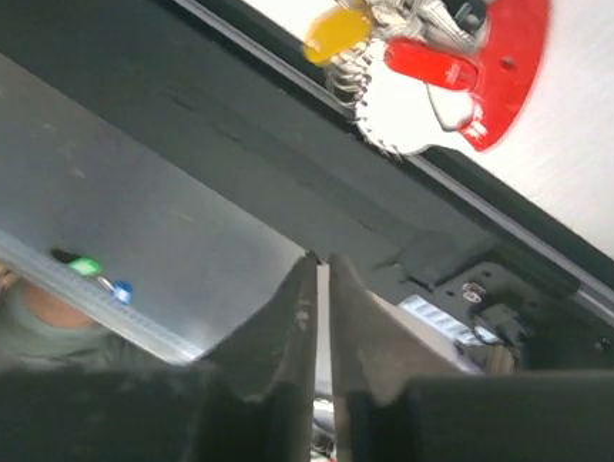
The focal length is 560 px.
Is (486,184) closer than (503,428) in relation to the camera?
No

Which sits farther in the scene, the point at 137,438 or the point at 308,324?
the point at 308,324

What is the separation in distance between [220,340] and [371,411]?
639 mm

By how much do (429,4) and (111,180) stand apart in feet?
1.07

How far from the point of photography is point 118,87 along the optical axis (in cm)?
37.5

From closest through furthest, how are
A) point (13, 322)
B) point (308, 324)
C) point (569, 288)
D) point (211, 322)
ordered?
point (308, 324) → point (569, 288) → point (211, 322) → point (13, 322)

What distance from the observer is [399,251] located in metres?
0.39

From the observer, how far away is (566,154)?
0.28 metres

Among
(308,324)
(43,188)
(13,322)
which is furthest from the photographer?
(13,322)

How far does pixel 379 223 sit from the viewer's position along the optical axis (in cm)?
37.7

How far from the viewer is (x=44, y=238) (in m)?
0.64

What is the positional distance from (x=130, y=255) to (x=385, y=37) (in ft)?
1.32

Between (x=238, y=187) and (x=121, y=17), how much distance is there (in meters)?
0.14

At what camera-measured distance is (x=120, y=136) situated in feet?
1.38

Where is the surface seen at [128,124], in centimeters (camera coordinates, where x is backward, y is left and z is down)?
(-40.3, 12.9, -7.7)

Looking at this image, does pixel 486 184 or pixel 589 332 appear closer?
pixel 486 184

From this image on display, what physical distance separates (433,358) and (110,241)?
53.9cm

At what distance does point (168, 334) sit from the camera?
0.72m

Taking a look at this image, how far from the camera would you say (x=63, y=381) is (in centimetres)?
3.4

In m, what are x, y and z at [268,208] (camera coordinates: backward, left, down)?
(-0.415, 0.028, -0.017)

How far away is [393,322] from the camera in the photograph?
0.10 meters

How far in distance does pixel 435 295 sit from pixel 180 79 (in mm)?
237

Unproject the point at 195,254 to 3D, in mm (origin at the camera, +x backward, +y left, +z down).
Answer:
(-521, 102, 21)
